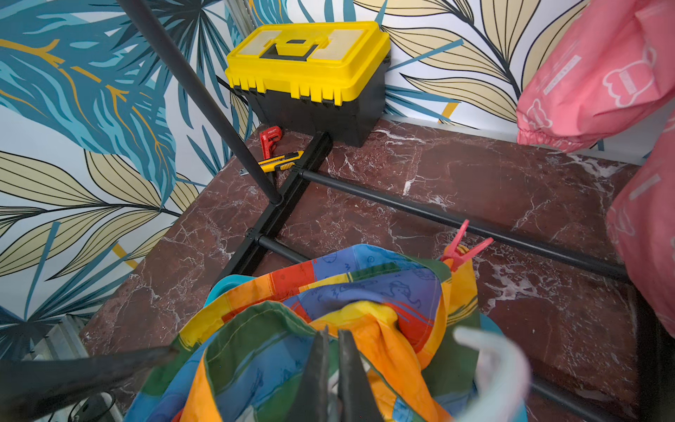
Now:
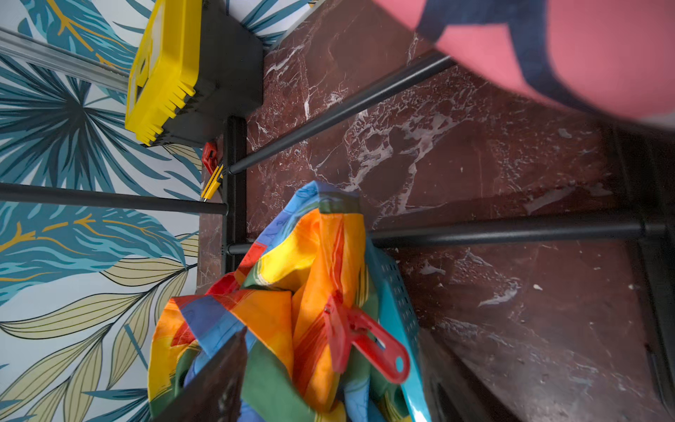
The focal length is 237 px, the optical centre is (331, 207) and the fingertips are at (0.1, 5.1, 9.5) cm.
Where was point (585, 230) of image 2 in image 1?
out of view
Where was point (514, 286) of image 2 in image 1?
out of view
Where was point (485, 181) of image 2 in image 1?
[550, 352]
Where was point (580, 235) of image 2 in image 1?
out of view
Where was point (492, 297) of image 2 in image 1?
out of view
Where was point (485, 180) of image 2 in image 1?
[550, 351]
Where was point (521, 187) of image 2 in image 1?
[576, 374]
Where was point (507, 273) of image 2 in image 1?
out of view
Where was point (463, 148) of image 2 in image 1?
[539, 317]
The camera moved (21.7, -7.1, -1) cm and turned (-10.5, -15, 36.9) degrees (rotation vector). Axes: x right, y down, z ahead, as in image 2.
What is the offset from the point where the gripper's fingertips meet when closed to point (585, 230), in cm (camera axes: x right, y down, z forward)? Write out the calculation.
In image 1: out of view, so can't triangulate
Estimated depth ≈ 15.4 cm
Right of the camera = (x − centre x) × depth ÷ focal length = (585 − 331) × 15.4 ÷ 237 = 16.5 cm
Down from the camera = (y − centre y) × depth ÷ focal length = (230 − 207) × 15.4 ÷ 237 = 1.5 cm
Offset = (right, down, depth) − fingertips = (16.5, 1.5, 15.4) − (0.1, 5.1, 9.5) = (16.4, -3.6, 5.9) cm
Would closing now pinch that exact spot? no
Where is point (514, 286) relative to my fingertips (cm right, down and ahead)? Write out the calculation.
In image 1: out of view, so can't triangulate
Estimated depth ≈ 20.2 cm
Right of the camera ≈ 15.6 cm
Down from the camera ≈ 6.3 cm
Offset = (right, down, depth) − fingertips = (15.6, 6.3, 20.2) − (0.1, 5.1, 9.5) = (15.5, 1.2, 10.7) cm
Would closing now pinch that exact spot? no
